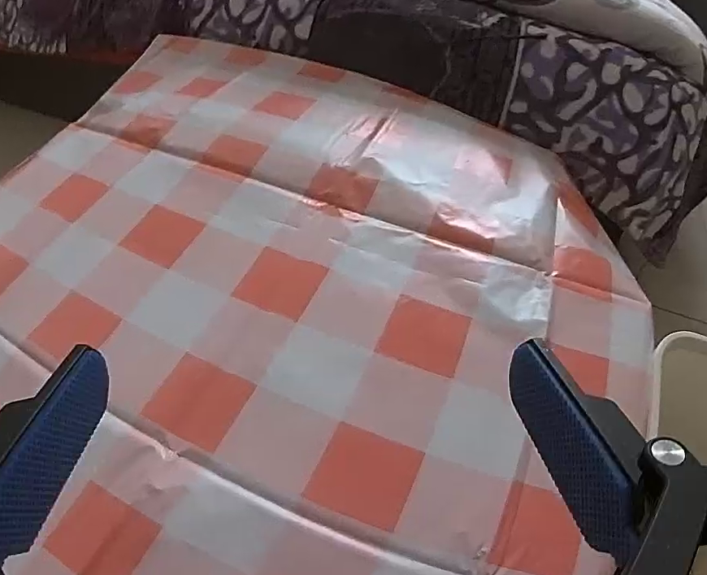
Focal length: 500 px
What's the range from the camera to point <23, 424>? about 7.3 cm
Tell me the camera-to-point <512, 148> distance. about 53.7 cm
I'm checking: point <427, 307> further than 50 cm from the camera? no
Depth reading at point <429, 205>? about 44.6 cm
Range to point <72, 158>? about 46.5 cm
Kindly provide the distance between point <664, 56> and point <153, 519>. about 74.4 cm
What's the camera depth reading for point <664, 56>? about 52.9 cm
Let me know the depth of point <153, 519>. about 25.6 cm
